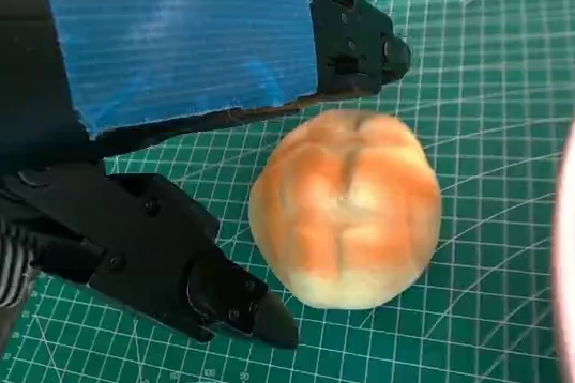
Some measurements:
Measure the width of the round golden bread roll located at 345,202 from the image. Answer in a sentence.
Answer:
A gripper closing on the round golden bread roll located at 345,202 needs an opening of about 66 millimetres.
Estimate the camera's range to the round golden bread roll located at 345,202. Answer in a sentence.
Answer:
From where the picture was taken, the round golden bread roll located at 345,202 is about 131 millimetres away.
